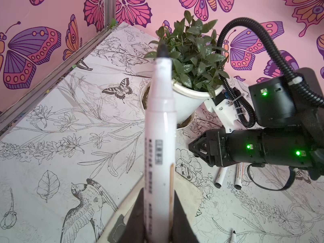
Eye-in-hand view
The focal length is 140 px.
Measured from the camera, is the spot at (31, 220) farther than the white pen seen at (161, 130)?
Yes
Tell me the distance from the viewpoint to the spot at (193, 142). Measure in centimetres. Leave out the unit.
33.1
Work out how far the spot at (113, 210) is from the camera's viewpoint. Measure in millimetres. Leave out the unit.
250
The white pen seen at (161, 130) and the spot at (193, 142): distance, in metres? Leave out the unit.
0.291
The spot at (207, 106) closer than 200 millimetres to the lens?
No
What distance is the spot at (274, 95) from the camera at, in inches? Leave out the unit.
7.5
